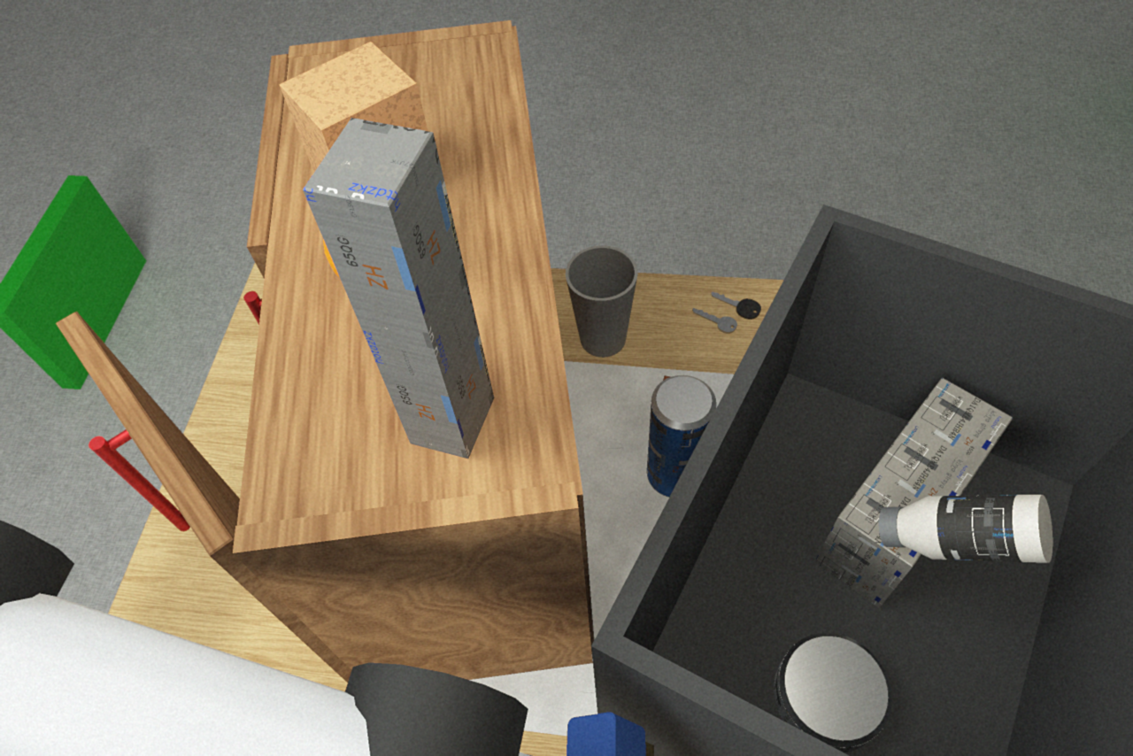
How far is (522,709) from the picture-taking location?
374 millimetres

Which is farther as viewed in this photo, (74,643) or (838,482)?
(838,482)

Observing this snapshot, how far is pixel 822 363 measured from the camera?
31.55 inches

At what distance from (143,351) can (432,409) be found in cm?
154.8

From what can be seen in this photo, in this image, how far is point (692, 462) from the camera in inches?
21.57

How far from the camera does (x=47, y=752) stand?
30.6 centimetres

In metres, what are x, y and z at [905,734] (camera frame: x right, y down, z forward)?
(0.265, 0.279, 0.649)

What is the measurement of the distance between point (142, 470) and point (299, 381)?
4.176 ft

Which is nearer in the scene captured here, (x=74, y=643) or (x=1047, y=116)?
(x=74, y=643)

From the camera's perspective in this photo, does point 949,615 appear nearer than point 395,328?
No

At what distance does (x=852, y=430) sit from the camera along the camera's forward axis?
0.801 meters

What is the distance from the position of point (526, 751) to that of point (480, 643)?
11.7cm

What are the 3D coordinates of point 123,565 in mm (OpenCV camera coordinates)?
(-785, 332, 1472)

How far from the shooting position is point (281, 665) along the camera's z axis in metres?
0.708

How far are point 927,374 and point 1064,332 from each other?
127mm

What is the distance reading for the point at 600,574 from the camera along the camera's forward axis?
2.418 feet

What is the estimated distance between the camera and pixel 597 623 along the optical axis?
713mm

